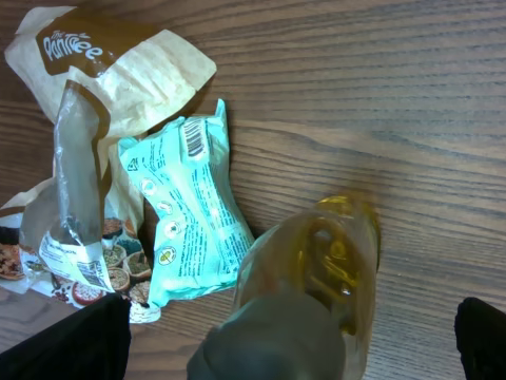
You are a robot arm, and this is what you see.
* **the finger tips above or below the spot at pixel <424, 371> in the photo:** above
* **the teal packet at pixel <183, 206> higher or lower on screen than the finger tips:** higher
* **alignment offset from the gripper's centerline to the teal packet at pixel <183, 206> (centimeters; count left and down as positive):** 7.8, 3.3
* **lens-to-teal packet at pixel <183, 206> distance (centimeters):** 22.5
